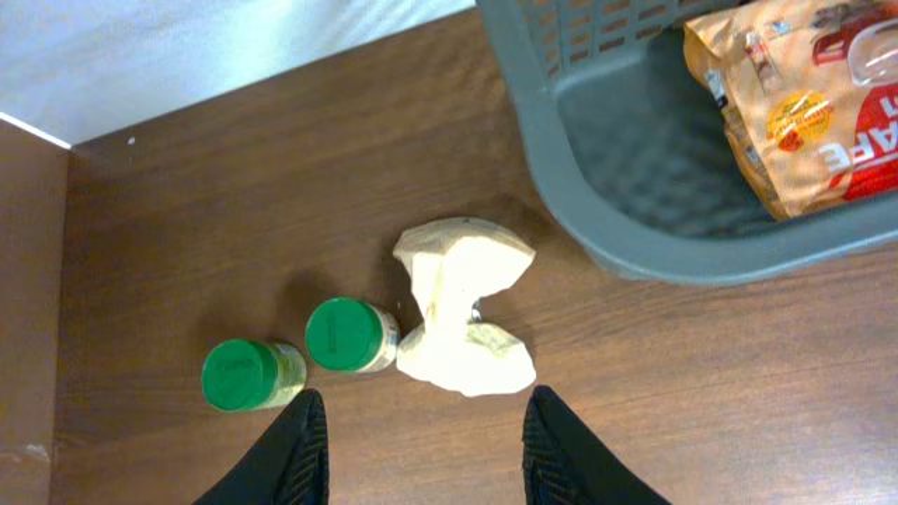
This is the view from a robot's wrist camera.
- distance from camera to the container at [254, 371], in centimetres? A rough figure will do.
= 41
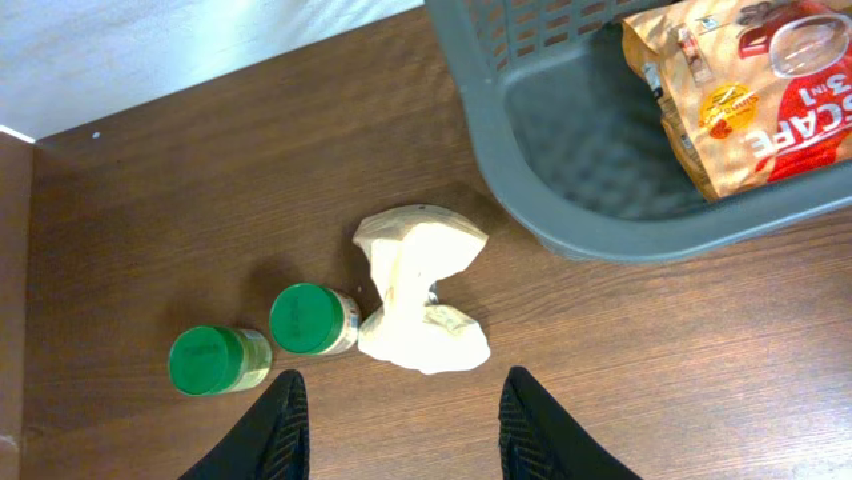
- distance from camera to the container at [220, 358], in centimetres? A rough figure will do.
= 41
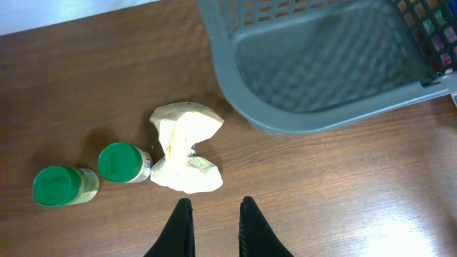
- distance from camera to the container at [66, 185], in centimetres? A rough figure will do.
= 37
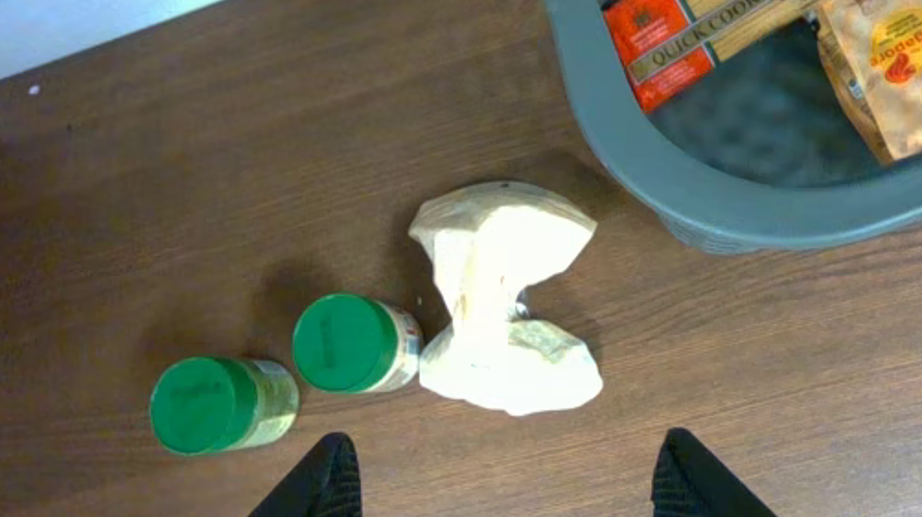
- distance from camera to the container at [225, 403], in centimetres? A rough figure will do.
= 40
